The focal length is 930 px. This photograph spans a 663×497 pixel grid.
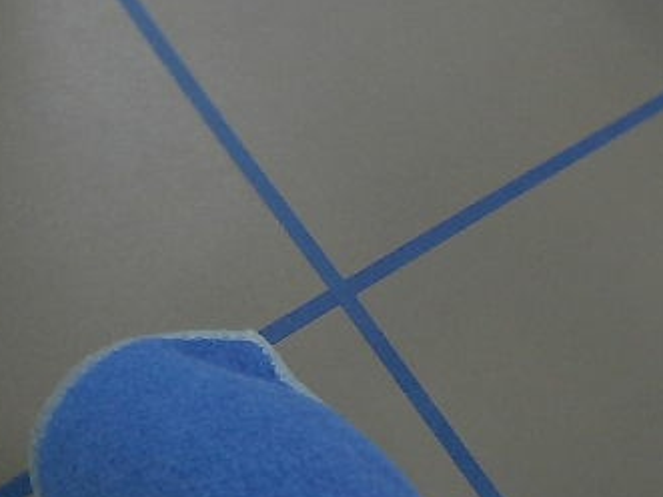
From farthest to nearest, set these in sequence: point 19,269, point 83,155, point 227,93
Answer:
1. point 227,93
2. point 83,155
3. point 19,269

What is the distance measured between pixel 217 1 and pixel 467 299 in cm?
22.4

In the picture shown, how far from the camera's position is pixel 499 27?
594mm

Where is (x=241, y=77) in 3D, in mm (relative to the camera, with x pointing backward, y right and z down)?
(-531, -50, -96)

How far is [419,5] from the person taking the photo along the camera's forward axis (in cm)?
58.6

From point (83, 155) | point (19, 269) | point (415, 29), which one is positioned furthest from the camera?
point (415, 29)

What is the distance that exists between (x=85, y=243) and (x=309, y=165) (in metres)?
0.126

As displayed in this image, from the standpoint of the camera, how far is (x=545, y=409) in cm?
48.5

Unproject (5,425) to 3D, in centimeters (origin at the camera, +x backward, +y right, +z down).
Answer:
(-42.4, -14.3, 7.8)

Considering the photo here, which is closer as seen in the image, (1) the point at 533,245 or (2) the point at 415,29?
(1) the point at 533,245

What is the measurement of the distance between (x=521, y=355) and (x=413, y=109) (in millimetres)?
160

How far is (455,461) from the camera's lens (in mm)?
462

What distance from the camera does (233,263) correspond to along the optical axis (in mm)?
481

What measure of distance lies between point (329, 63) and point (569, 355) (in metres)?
0.218

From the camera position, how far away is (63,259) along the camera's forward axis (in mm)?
463

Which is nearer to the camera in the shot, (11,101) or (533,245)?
(11,101)

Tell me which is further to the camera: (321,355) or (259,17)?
(259,17)

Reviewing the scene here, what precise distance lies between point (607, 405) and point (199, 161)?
0.840 ft

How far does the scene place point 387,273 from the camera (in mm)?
499

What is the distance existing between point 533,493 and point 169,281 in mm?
212

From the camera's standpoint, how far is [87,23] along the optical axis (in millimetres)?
523

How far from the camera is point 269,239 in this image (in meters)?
0.492

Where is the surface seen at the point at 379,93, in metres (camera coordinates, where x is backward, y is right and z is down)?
(-0.549, 0.028, -0.091)
